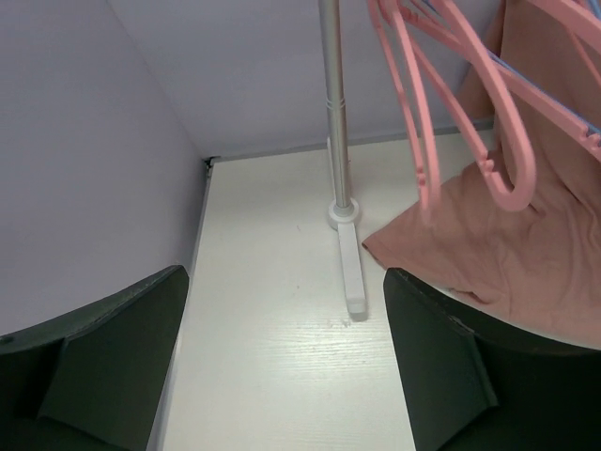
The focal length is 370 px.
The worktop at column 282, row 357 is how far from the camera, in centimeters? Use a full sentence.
The distance between the lens and the worktop at column 282, row 357 is 55.8 centimeters.

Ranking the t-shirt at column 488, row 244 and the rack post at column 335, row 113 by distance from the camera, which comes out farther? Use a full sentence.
Comparing the rack post at column 335, row 113 and the t-shirt at column 488, row 244, the more distant object is the t-shirt.

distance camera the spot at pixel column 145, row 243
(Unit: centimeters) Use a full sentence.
Relative to the camera, the spot at pixel column 145, row 243 sits at a depth of 58.9 centimeters.

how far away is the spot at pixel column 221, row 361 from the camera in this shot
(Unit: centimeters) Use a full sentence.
The spot at pixel column 221, row 361 appears at a camera distance of 57.5 centimeters.

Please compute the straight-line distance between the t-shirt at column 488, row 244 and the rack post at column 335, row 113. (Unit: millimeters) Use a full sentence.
The Euclidean distance from the t-shirt at column 488, row 244 to the rack post at column 335, row 113 measures 331 millimeters.

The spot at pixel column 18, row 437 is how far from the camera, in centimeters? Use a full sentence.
The spot at pixel column 18, row 437 has a depth from the camera of 6.6 centimeters.

